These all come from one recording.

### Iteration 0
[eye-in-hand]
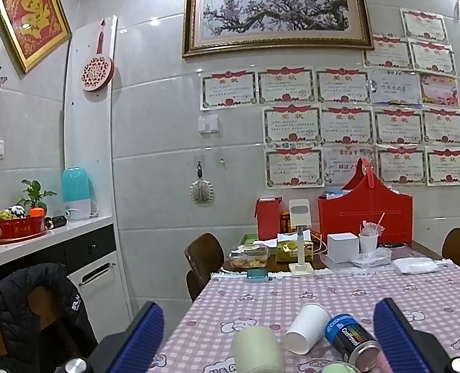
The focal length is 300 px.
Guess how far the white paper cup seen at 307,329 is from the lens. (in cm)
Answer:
47.7
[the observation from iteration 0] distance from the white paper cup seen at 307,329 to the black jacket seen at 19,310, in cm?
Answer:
84.4

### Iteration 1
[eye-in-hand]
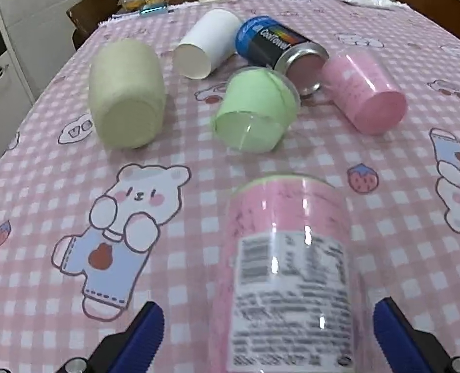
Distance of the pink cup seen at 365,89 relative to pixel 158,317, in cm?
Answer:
22.6
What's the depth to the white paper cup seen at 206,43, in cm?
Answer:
31.7
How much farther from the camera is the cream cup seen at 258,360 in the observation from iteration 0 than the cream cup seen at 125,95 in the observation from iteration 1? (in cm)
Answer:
14.9
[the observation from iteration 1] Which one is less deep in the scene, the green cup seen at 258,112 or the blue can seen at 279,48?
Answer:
green cup
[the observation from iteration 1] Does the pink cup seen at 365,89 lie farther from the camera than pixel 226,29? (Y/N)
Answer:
N
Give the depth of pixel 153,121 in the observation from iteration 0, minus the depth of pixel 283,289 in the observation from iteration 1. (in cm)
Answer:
142.7
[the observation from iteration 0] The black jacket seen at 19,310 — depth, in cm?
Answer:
70.8
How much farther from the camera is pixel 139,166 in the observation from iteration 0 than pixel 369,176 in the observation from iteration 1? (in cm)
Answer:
133.3
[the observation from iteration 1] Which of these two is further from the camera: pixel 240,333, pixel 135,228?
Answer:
pixel 135,228
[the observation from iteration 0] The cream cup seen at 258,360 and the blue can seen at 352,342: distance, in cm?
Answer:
15.5
